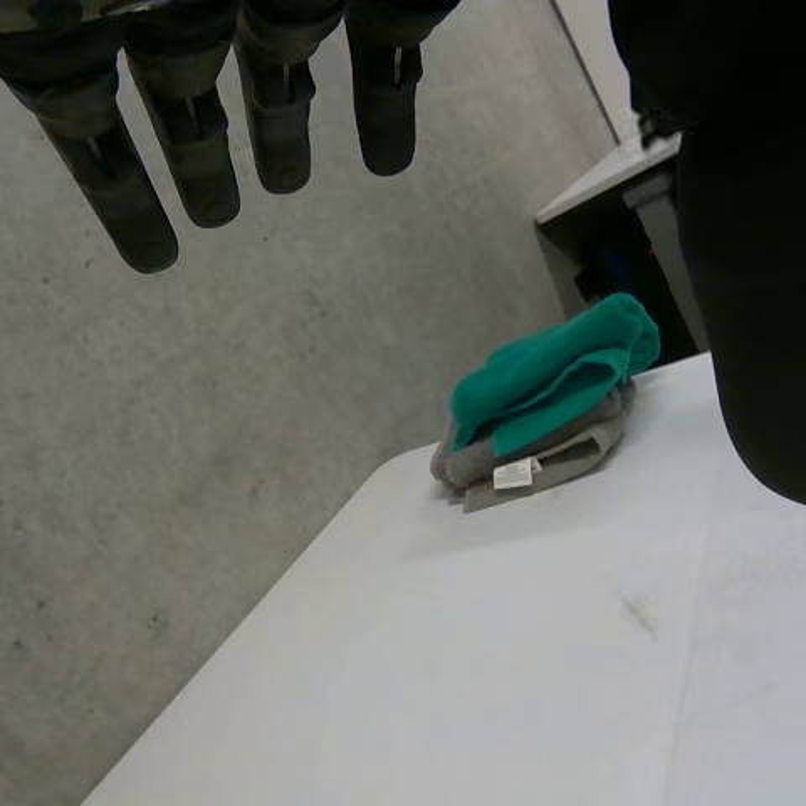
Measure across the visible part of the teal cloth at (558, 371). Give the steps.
Real span ≈ 22.0 cm
Edge pixels: (457, 427), (653, 319)
Span in pixels = √((653 - 457)² + (427 - 319)²) = 224 px
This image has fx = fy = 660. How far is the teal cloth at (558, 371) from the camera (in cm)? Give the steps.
Distance = focal length · real span / span in pixels = 660 · 22.0 / 224 = 64.8 cm
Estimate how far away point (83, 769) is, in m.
0.62
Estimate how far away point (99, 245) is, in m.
0.78
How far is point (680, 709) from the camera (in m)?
0.35
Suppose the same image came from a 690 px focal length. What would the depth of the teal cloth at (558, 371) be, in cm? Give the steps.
Distance = focal length · real span / span in pixels = 690 · 22.0 / 224 = 67.8 cm
